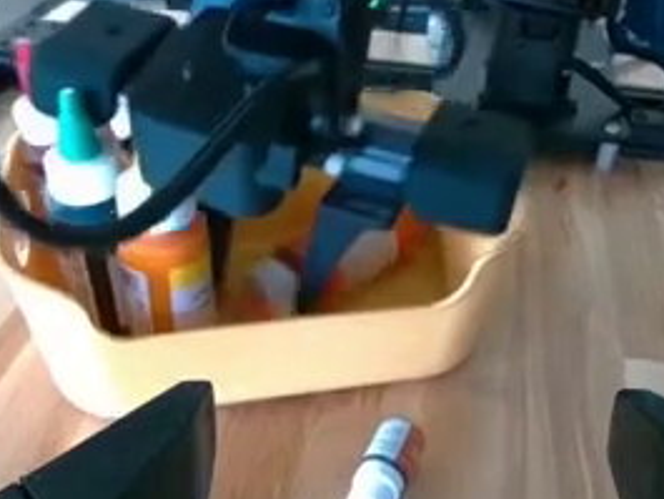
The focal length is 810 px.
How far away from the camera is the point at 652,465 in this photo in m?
0.092

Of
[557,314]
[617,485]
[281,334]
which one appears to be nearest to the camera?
[617,485]

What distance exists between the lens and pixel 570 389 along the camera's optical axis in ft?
1.146

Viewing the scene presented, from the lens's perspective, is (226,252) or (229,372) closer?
(229,372)

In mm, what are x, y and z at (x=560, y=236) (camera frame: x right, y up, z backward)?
(127, 7, -450)

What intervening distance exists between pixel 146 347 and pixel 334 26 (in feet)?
0.423

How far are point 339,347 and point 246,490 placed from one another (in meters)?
0.065

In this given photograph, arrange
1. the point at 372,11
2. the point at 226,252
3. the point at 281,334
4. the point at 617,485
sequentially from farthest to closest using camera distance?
1. the point at 226,252
2. the point at 281,334
3. the point at 372,11
4. the point at 617,485

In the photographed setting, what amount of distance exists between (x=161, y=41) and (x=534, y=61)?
0.298 m

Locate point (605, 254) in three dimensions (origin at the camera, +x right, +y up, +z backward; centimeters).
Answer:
(14.9, -0.3, -43.7)

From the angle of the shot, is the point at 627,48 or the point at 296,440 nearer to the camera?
the point at 296,440

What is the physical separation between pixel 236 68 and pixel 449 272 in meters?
0.171

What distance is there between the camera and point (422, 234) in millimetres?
406

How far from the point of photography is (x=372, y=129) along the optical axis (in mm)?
290

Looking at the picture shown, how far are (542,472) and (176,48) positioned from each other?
206 millimetres

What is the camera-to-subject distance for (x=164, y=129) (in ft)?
0.805

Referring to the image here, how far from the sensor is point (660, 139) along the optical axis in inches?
20.44

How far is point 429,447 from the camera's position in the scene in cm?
32.1

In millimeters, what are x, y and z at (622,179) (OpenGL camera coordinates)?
(183, 44, -507)

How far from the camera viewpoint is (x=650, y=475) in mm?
92

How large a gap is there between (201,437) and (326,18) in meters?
0.194

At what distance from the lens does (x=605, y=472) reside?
1.023ft

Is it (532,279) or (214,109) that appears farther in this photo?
(532,279)
